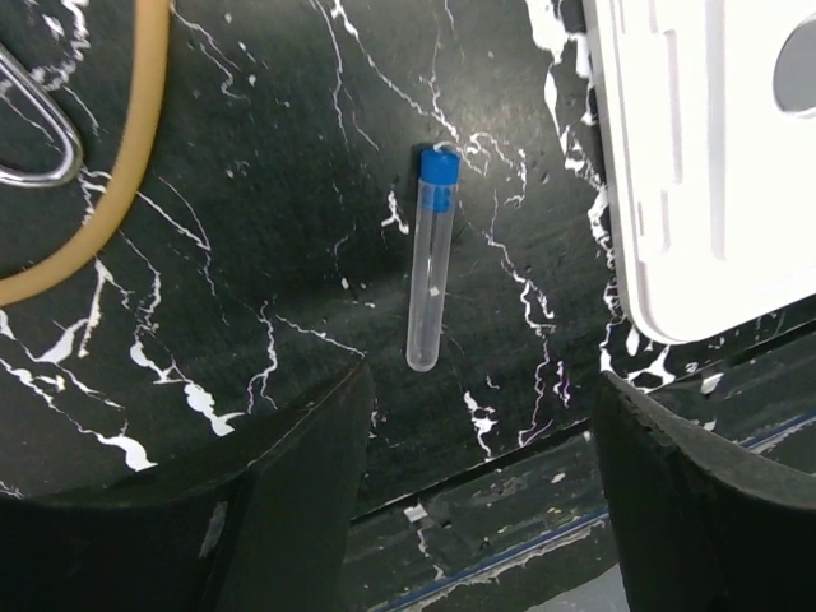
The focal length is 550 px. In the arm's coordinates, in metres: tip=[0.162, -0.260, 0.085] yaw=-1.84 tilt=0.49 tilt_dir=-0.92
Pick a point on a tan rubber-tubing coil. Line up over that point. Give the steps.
Tan rubber-tubing coil: at (17, 287)
Spot straight below the gripper: (426, 281)
Gap right in the picture ≈ -0.125 m
Gap up in the picture ≈ 0.015 m
Picture right, in the arm's axes = (cos(yaw), sin(yaw)) = (cos(-1.84), sin(-1.84)) = (-0.266, -0.964)
Picture up, in the arm's axes = (-sin(yaw), cos(yaw)) = (0.964, -0.266)
Move = gap right × picture right + gap up × picture up = -0.125 × (-0.266, -0.964) + 0.015 × (0.964, -0.266) = (0.048, 0.117) m
Target = tip + move = (0.162, -0.260) + (0.048, 0.117) = (0.210, -0.143) m
Distance to move = √(0.048² + 0.117²) = 0.126 m
Lined up already (within 0.02 m)? 0.126 ≥ 0.02, so no
